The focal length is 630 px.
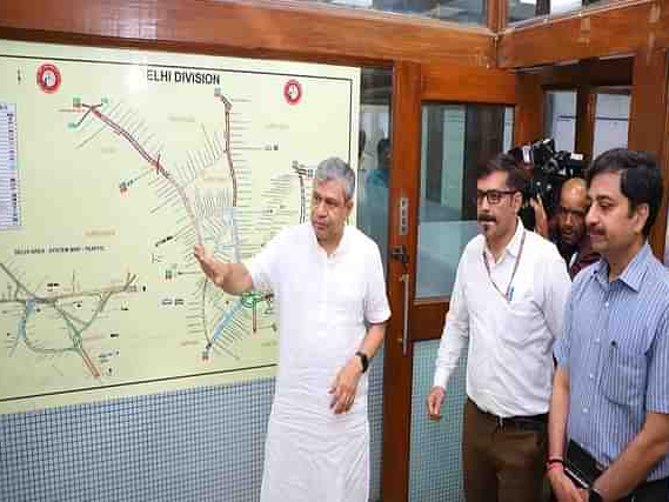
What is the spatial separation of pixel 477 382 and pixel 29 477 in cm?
156

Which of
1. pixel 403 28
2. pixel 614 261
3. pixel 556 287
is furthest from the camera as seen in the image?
pixel 403 28

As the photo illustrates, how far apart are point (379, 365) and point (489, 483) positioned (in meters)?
0.68

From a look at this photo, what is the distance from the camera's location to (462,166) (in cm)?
272

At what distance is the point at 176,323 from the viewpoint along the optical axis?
227 cm

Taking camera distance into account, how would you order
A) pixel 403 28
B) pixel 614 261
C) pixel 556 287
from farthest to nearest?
pixel 403 28 → pixel 556 287 → pixel 614 261

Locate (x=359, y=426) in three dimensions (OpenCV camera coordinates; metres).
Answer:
(0.08, 0.59, 2.09)

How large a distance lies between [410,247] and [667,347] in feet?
4.01

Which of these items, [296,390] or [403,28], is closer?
[296,390]

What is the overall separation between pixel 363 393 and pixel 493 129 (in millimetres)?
1321

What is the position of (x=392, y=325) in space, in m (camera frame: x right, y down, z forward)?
(0.24, 0.30, 2.55)

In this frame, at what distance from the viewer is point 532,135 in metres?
2.68

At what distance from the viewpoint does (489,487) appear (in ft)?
7.09

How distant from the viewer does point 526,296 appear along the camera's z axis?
1.97m

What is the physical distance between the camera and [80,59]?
202 cm

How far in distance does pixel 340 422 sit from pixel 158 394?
0.70 metres

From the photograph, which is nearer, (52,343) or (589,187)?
(589,187)

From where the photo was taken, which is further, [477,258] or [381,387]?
[381,387]

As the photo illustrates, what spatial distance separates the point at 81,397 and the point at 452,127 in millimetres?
1780

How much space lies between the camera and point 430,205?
2657 mm

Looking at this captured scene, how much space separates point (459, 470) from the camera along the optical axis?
113 inches

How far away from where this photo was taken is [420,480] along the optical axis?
280 cm

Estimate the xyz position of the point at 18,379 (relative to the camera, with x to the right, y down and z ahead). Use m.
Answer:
(-1.04, 0.42, 2.07)
